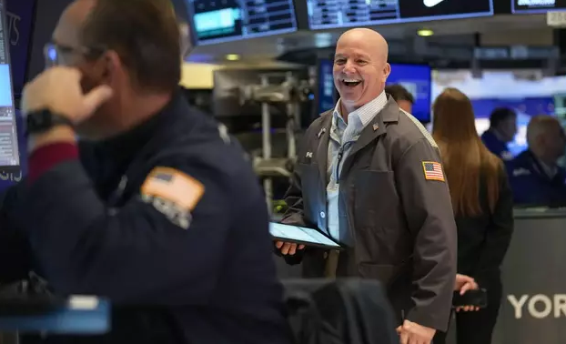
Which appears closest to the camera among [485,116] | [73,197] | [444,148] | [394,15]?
[73,197]

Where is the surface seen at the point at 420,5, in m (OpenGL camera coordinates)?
(0.88, 1.06, -4.98)

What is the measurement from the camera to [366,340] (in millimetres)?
1321

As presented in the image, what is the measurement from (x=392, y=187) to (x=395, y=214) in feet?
0.29

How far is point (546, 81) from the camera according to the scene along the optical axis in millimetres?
7088

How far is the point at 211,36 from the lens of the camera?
5.80 metres

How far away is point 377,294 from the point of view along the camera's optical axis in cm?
137

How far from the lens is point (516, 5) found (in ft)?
15.9

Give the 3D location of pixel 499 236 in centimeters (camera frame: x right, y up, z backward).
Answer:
(104, -31, -377)

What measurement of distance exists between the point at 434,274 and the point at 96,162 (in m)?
1.37

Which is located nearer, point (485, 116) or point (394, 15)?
point (394, 15)

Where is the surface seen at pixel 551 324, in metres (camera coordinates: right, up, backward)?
(1.44, -0.82, -4.19)

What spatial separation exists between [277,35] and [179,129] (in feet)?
14.4

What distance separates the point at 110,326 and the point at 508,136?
533 centimetres

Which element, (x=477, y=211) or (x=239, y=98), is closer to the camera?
(x=477, y=211)

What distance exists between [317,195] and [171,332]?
1.48 meters

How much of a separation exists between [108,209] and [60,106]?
167mm

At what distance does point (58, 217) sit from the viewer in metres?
1.06

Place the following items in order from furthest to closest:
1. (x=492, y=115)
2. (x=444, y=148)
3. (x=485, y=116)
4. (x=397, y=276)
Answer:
(x=485, y=116), (x=492, y=115), (x=444, y=148), (x=397, y=276)

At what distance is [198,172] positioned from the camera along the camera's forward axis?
1.14 meters

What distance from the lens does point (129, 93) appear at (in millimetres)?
1187

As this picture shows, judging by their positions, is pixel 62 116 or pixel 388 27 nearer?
pixel 62 116

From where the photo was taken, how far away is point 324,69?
5176mm
